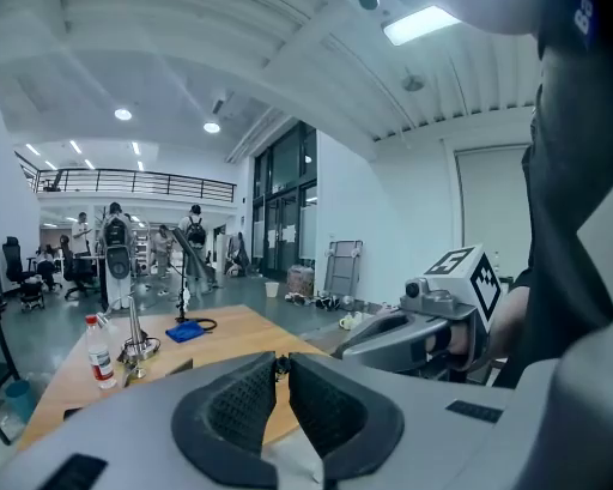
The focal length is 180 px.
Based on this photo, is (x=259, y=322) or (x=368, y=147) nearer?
(x=259, y=322)

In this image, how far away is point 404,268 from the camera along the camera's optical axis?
2.32m

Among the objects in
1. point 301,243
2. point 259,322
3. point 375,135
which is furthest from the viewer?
point 301,243

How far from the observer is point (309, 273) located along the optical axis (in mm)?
3613

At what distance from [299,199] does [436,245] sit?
3.21m

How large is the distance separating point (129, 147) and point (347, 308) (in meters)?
7.60

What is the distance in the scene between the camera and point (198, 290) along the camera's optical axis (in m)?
2.87

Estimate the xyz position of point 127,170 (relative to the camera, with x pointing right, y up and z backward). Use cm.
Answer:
(-550.1, 258.4, -394.3)

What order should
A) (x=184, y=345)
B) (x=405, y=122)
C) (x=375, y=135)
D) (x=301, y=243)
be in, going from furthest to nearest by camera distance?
1. (x=301, y=243)
2. (x=375, y=135)
3. (x=405, y=122)
4. (x=184, y=345)

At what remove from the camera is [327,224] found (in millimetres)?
3387

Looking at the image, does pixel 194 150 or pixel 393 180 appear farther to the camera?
pixel 194 150

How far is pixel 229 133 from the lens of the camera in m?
5.25

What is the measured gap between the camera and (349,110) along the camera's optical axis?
198.5 centimetres

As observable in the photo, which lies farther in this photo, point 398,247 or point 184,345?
point 398,247

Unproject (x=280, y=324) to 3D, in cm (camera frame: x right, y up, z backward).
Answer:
(-31.4, -101.1, -215.0)

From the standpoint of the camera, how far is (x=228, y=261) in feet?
19.16

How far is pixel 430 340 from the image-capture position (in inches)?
5.37

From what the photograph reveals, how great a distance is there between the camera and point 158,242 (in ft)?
12.96

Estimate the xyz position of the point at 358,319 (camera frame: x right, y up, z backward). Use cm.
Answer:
(70.2, -95.6, -223.3)

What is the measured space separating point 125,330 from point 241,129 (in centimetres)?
636.4

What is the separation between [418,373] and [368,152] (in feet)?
9.89

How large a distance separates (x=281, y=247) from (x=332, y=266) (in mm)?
2184

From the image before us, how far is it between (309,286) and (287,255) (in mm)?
1451
